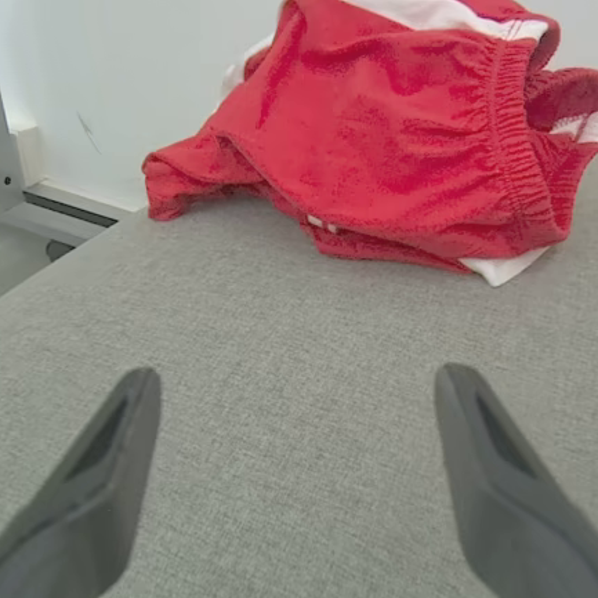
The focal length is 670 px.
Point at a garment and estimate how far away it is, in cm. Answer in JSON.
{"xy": [395, 123], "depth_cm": 30.0}
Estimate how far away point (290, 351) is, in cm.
28.3
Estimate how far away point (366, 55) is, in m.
0.325
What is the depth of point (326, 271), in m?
0.328
